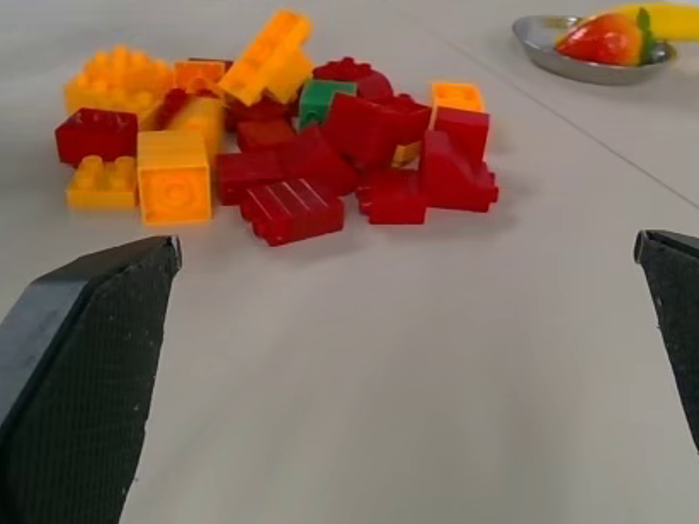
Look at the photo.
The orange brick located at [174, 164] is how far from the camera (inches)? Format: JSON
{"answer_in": 12.1}
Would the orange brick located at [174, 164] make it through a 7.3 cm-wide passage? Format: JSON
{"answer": true}
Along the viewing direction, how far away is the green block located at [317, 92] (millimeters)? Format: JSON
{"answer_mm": 396}
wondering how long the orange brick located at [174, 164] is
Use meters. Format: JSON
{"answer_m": 0.046}
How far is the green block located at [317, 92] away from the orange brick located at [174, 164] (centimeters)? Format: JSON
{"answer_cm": 11.6}
